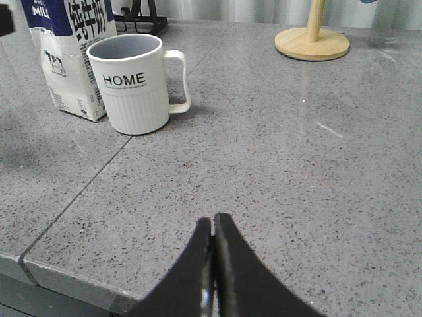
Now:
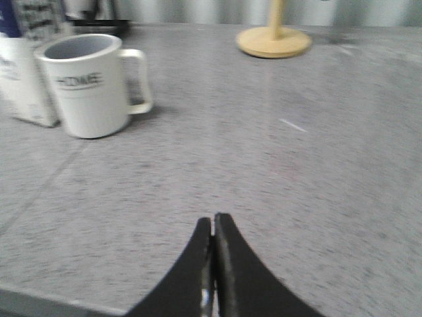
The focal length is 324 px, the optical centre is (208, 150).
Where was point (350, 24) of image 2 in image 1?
[391, 27]
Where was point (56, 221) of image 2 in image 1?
[104, 214]
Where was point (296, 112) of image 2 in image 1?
[335, 119]
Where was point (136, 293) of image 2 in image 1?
hidden
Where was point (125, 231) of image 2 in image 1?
[169, 228]
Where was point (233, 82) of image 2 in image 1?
[270, 84]
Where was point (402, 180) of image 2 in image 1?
out of view
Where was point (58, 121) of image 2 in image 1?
[102, 116]
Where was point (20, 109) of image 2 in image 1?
[69, 103]
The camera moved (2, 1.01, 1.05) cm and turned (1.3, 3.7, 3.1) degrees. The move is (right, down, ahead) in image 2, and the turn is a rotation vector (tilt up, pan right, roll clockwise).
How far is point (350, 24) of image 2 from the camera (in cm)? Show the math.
Same point in image 1: (391, 27)
Lens distortion: small
With the camera's turn undone = (391, 27) rotated by (-1.3, -3.7, -3.1) degrees = (357, 30)
Shift in x = 357 - 350 = 7 px, too small to triangulate
Depth by eye ≈ 71.2 cm
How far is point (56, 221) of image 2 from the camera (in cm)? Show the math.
Same point in image 1: (104, 214)
Lens distortion: small
With the camera's turn undone = (104, 214) rotated by (-1.3, -3.7, -3.1) degrees = (84, 230)
Shift in x = 84 - 56 = 28 px
Pixels from centre = 84 - 208 = -124 px
Depth = (focal length * move right - pixels from centre * move ahead) / shift = (324 * 2 - (-124) * 1.05) / 28 = (648 - (-130.2)) / 28 = 778.2 / 28 = 27.8 cm
